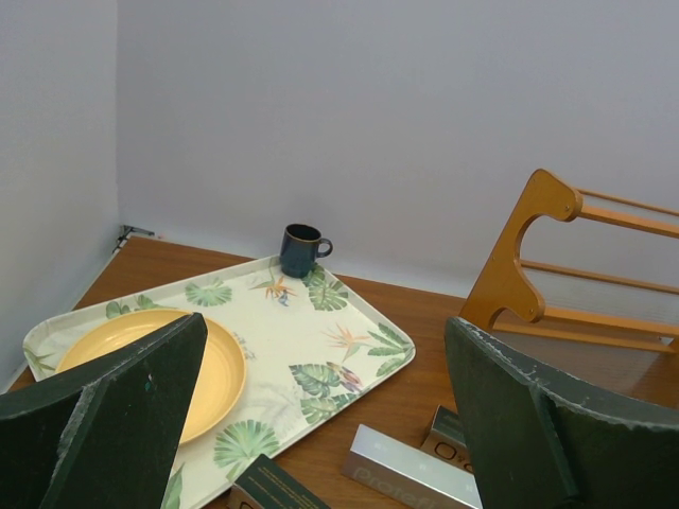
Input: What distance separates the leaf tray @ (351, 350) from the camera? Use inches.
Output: ~24.1 inches
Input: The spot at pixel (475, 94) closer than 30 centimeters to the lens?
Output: no
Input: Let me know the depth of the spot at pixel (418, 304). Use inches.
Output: ~30.1 inches
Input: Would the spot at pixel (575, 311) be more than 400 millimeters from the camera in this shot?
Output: yes
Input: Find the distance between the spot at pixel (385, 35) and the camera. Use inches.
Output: ~24.0 inches
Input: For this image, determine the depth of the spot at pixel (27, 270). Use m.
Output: ~0.493 meters
